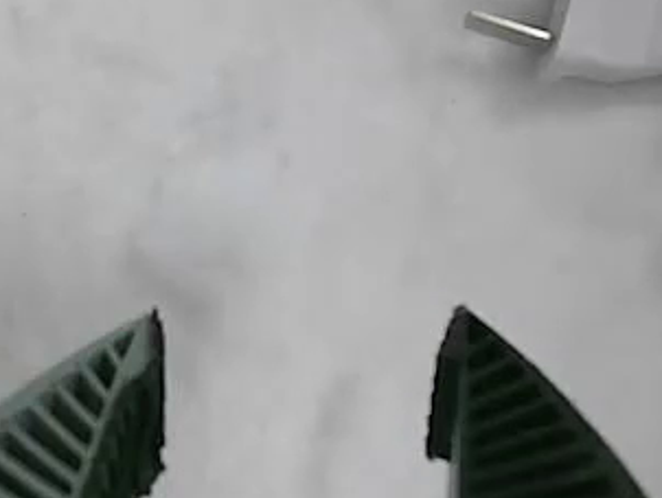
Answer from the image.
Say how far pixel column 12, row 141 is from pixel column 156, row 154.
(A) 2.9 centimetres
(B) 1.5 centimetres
A
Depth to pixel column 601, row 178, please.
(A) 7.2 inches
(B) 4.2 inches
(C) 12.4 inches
A
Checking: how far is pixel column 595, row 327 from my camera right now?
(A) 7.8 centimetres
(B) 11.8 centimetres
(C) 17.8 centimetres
C
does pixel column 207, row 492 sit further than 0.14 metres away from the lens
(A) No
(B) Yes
B
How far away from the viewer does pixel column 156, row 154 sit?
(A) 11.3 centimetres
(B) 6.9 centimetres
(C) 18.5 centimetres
C
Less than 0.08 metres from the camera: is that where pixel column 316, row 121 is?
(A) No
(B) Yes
A
